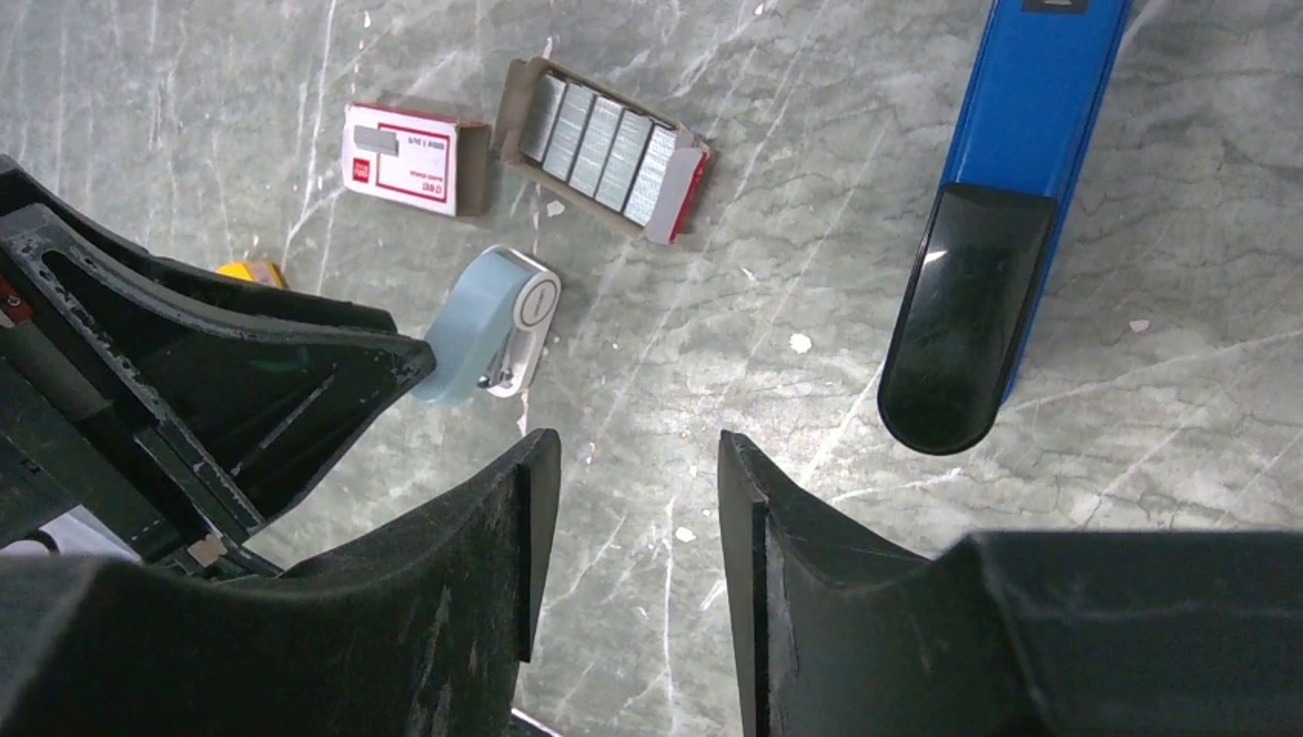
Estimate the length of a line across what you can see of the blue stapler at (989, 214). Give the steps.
Actual size ≈ 2.7 cm
Edges: (936, 198), (1058, 236)
Size in pixels = sqrt((1058 - 936)^2 + (236 - 198)^2) = 128 px
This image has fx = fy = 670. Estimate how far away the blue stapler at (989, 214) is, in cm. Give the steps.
Depth = focal length * actual size / size in pixels = 670 * 2.7 / 128 = 14.1 cm
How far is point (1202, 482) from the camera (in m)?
0.187
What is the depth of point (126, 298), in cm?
16.0
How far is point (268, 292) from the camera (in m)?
0.222
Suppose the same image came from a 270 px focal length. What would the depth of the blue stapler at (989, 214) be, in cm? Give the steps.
Depth = focal length * actual size / size in pixels = 270 * 2.7 / 128 = 5.7 cm
